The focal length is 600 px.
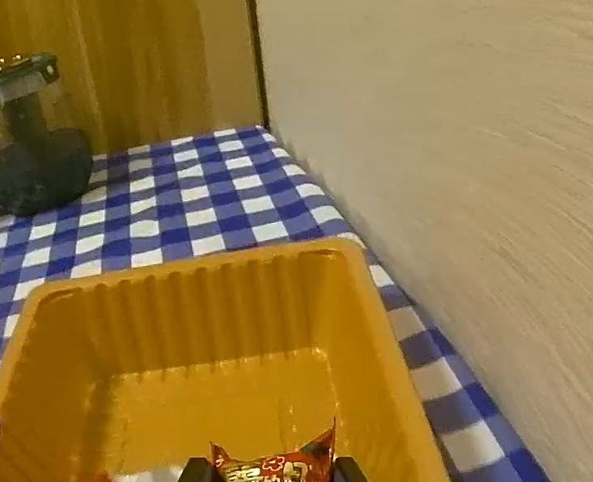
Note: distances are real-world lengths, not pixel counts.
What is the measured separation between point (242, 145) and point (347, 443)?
471mm

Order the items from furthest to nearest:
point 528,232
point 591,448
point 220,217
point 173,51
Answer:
1. point 173,51
2. point 220,217
3. point 528,232
4. point 591,448

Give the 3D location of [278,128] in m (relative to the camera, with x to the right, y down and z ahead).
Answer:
(-0.021, -0.141, 0.759)

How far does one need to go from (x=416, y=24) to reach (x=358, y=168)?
176mm

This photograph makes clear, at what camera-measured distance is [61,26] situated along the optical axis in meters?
0.66

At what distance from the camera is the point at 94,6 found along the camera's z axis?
664mm

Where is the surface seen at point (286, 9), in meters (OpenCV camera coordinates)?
(-0.009, -0.240, 0.599)

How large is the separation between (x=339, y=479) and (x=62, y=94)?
1.928 feet

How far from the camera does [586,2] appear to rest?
0.20 metres

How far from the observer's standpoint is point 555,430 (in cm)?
27.9

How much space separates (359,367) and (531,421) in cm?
9.9

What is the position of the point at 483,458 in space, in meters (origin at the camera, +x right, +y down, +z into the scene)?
(0.102, 0.114, 0.302)

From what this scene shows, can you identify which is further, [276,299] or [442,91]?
[276,299]

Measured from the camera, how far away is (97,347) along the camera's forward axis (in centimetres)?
38.3

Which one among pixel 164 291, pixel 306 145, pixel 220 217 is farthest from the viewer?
pixel 306 145

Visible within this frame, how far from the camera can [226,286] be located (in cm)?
38.1

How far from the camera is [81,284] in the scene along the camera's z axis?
14.78 inches

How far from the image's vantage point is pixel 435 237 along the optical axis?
389mm

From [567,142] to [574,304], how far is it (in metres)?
0.07

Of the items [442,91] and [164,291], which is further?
[164,291]

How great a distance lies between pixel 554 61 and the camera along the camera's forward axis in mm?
233

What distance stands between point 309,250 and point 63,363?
0.17 m

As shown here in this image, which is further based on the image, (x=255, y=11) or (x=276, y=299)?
(x=255, y=11)
